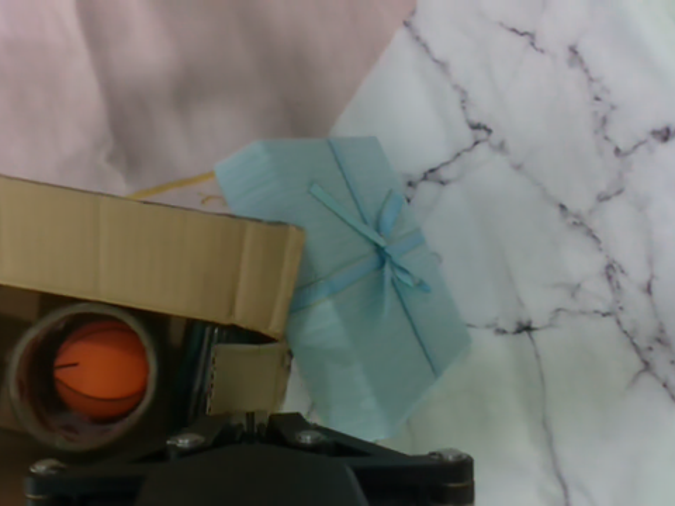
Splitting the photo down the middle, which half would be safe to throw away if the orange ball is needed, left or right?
right
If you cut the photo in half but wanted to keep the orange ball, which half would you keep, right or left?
left
